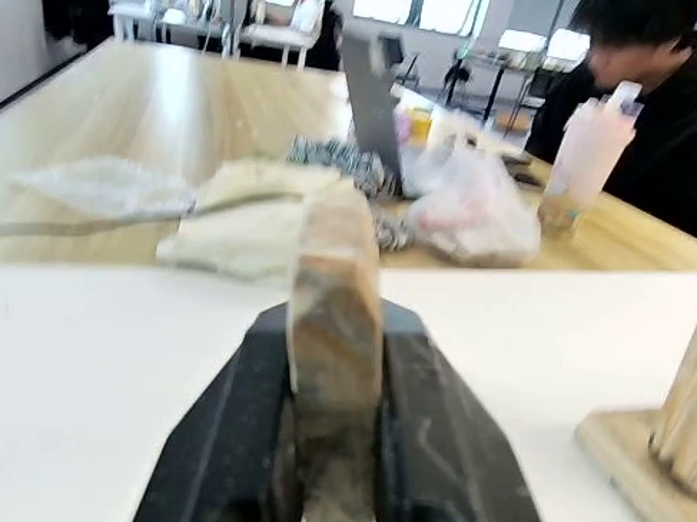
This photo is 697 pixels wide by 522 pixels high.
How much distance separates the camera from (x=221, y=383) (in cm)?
6.3

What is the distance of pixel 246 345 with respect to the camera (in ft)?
0.230

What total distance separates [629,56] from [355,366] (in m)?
1.186

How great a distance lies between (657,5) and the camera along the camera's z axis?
925mm

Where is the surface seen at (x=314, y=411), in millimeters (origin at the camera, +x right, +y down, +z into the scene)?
(-5, 22, 63)

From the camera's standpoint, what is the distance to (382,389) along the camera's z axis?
6.4cm

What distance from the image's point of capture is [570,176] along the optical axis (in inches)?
25.79

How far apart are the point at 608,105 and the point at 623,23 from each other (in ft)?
1.551

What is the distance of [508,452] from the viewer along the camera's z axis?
0.057 metres

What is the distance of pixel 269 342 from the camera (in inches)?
2.77

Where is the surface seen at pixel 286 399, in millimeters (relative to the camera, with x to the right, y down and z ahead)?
(-9, 20, 61)

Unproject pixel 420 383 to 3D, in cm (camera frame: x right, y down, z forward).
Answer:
(1.0, 1.8, 6.3)

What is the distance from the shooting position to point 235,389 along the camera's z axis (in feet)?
0.203

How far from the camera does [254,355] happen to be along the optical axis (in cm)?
6.8
